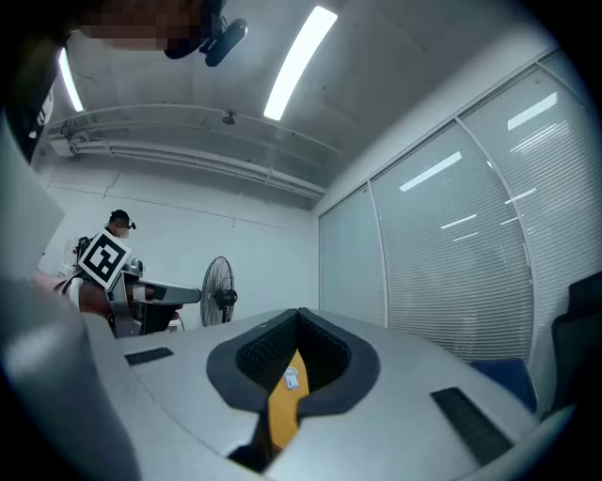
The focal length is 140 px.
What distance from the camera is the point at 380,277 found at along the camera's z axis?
47.98 inches

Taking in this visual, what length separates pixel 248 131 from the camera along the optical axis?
2.032 meters

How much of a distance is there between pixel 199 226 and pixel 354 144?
2671 mm

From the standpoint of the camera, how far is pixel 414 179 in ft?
3.333

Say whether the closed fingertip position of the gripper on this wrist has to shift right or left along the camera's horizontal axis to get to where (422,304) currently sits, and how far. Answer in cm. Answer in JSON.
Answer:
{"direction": "right", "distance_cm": 94.5}

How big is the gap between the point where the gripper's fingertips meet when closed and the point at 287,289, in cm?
214.2

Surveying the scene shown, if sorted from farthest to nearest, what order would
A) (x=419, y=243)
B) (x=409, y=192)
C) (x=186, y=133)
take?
(x=186, y=133)
(x=409, y=192)
(x=419, y=243)

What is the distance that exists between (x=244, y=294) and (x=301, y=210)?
182.3cm

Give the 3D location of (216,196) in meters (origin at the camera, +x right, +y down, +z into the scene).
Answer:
(-1.367, -0.721, 2.172)

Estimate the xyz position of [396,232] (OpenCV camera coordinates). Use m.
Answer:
(0.906, -0.062, 1.151)

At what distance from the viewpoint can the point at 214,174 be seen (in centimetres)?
227.4

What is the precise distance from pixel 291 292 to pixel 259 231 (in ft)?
3.619

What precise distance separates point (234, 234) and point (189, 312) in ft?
4.249

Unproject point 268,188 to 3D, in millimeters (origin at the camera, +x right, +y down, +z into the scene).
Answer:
(-564, -992, 2647)

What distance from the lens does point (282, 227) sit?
2.478 m

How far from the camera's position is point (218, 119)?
1.729 metres

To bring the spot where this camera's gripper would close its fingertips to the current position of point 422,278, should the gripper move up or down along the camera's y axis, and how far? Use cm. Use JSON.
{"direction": "down", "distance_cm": 24.7}

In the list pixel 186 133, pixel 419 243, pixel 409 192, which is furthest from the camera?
pixel 186 133

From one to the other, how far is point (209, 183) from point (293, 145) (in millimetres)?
1715

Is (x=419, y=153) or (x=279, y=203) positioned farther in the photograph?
(x=279, y=203)

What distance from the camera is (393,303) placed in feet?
3.385

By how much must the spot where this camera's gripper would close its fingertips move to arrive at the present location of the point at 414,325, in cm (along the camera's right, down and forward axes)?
(90.6, 61.3, 70.5)

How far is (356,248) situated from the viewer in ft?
5.252

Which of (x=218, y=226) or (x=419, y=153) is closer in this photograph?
(x=419, y=153)

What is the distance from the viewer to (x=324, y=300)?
195.8 centimetres

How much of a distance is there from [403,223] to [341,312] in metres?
1.211

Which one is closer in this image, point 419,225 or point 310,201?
point 419,225
